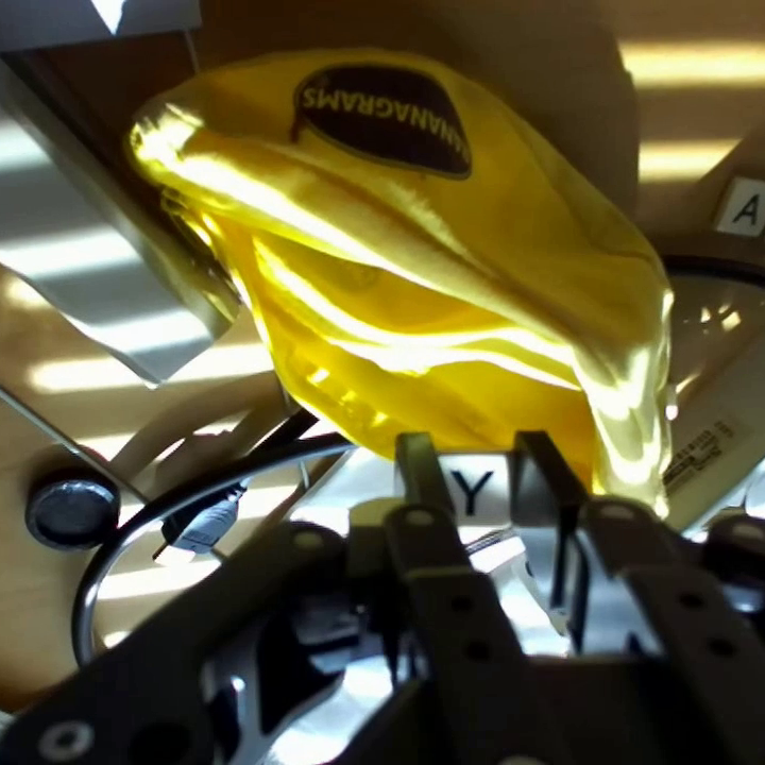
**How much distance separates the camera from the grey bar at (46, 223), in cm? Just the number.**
18.0

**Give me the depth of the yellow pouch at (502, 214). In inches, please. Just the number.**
8.2

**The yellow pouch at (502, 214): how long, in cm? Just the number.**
18.5

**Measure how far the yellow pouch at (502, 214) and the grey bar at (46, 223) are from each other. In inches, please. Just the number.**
4.5

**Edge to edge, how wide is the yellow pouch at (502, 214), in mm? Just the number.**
107

